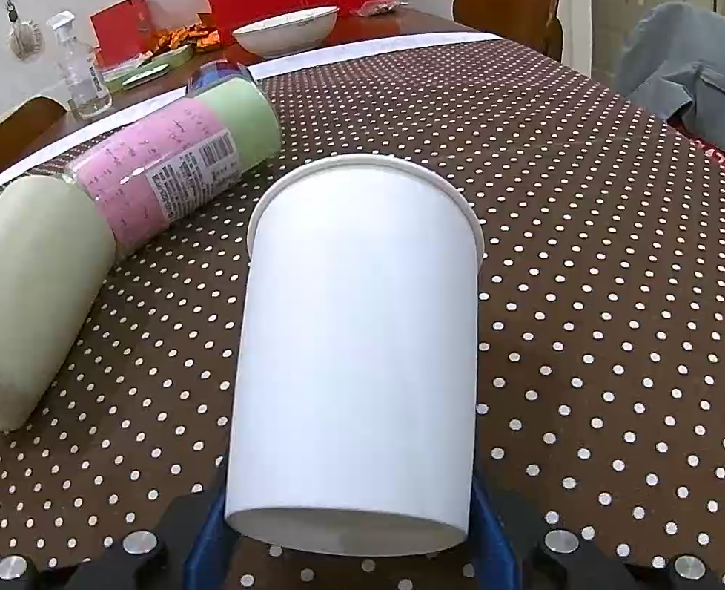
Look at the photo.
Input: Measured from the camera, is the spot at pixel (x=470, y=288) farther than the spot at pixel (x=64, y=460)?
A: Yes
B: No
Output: B: No
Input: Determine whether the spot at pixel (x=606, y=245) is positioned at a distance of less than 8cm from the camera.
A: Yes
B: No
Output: B: No
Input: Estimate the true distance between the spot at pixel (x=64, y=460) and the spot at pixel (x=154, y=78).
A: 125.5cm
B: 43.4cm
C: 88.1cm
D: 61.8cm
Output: C: 88.1cm
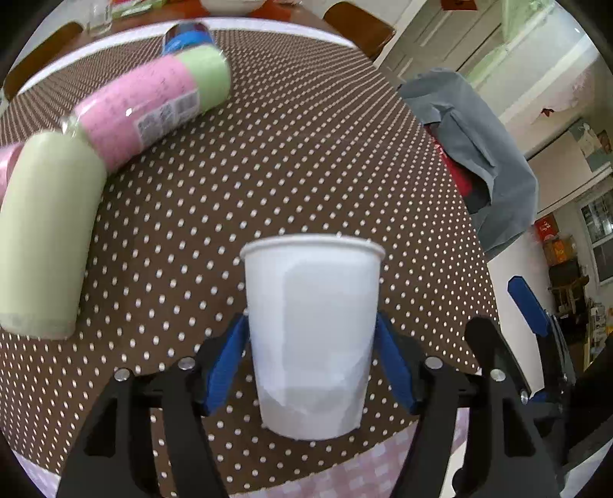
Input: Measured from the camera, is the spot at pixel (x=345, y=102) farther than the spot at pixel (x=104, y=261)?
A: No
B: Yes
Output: B: Yes
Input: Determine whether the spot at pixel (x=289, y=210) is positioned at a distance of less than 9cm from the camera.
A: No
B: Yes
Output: A: No
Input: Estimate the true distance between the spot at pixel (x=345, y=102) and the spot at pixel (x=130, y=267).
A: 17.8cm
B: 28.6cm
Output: B: 28.6cm
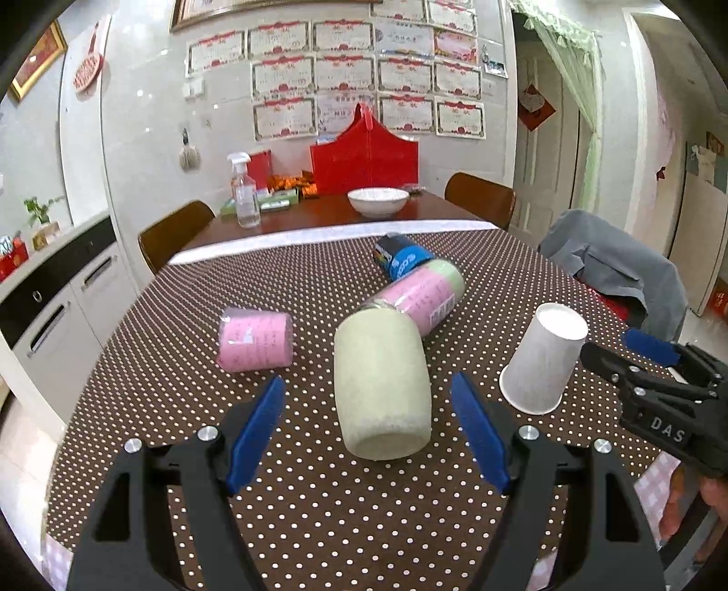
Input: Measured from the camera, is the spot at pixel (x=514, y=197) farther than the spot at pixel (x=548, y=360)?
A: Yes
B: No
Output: A: Yes
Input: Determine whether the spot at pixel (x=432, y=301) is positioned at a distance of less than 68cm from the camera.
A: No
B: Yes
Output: B: Yes
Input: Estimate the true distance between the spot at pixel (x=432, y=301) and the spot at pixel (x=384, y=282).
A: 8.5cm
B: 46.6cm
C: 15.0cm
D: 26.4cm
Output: C: 15.0cm
